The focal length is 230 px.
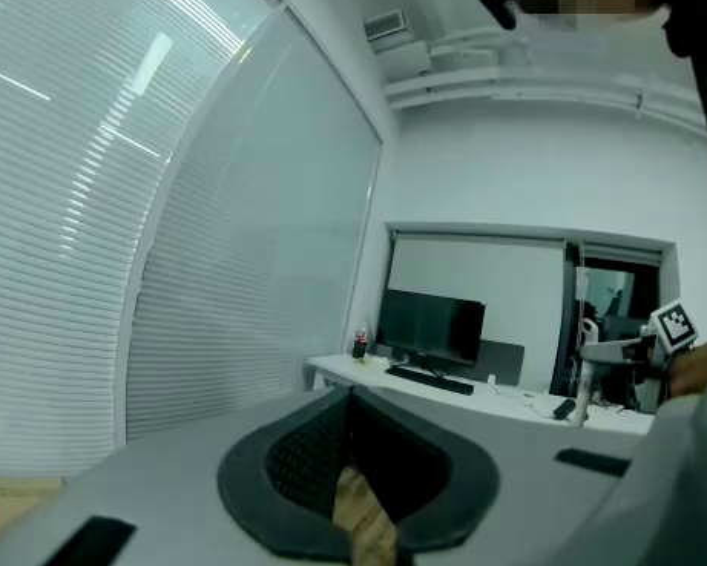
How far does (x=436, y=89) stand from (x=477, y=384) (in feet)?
6.818

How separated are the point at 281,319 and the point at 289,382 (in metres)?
0.327

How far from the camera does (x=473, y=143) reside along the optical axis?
4.904 feet

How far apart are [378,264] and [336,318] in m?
0.566

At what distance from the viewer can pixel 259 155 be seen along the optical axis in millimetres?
771

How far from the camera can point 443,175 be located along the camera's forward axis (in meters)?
1.567

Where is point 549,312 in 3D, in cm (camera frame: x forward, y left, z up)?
(120.6, -124.3, -18.6)

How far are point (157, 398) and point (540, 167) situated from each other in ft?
7.578

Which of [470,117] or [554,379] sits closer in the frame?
[554,379]

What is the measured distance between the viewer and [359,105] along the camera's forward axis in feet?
4.070

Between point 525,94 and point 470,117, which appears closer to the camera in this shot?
point 525,94

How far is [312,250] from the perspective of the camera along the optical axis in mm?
1098

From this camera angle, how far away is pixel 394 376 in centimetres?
108.6

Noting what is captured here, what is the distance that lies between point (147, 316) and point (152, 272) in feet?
0.419

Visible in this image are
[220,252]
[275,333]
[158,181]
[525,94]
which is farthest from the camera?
[525,94]

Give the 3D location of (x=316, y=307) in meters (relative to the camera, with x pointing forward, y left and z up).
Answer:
(1.179, 0.190, -0.127)

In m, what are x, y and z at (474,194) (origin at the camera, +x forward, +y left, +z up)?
(1.434, -0.837, 0.614)

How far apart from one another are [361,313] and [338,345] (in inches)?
11.22

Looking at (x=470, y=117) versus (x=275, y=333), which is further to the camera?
(x=470, y=117)

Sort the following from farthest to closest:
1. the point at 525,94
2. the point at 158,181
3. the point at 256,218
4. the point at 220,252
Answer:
the point at 525,94, the point at 256,218, the point at 220,252, the point at 158,181

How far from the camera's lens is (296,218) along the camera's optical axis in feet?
3.244

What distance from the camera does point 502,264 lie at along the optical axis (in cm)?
140.5

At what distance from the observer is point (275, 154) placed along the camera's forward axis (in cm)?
82.8
